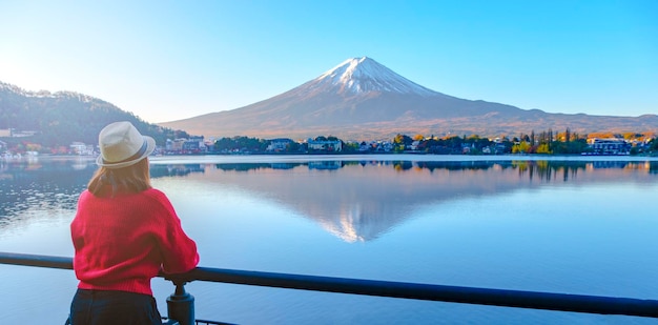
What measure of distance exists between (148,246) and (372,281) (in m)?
0.65

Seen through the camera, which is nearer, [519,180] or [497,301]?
[497,301]

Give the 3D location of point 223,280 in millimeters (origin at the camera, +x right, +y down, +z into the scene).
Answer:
(-315, 351, 1506)

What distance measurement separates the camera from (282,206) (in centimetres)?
1711

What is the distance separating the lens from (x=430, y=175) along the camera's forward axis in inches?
1298

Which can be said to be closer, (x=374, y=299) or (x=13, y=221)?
(x=374, y=299)

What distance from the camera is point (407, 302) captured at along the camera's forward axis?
23.0 feet

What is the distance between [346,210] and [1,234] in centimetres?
942

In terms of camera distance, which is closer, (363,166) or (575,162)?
(363,166)

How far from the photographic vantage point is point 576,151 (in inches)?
3019

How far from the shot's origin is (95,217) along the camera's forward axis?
1.44 metres

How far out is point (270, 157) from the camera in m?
73.3

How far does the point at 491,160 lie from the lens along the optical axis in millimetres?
60438

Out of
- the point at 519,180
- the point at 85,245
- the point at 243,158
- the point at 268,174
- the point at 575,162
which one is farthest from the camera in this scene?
the point at 243,158

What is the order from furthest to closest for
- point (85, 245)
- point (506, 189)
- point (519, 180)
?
point (519, 180)
point (506, 189)
point (85, 245)

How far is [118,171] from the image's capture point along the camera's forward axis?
1482 millimetres

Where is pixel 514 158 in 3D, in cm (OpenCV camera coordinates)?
(2510, -57, 6831)

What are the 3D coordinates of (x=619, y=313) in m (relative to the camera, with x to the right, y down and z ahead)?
(0.68, 0.35, 1.18)

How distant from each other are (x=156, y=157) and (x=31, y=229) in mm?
66807

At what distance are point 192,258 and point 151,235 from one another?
16 centimetres

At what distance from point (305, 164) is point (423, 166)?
37.6ft

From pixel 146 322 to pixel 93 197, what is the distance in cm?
39

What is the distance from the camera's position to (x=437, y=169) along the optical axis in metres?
39.0
